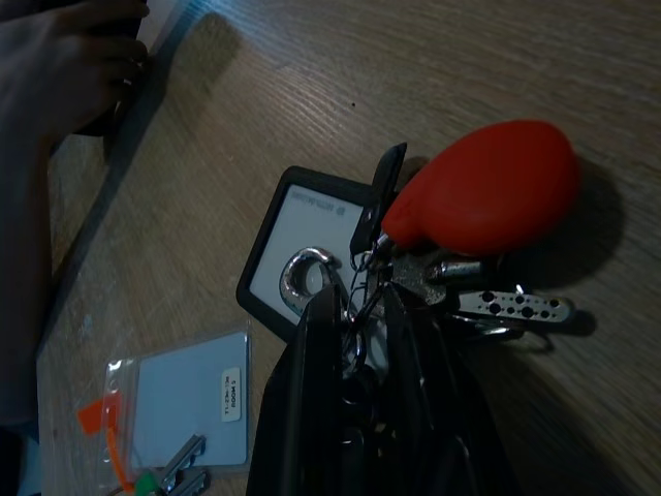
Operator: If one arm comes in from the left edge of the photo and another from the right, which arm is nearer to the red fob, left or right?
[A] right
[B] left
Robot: [A] right
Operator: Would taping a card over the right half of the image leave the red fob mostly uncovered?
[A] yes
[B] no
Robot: [B] no
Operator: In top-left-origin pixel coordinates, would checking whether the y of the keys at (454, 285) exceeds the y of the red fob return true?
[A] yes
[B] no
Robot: [A] yes
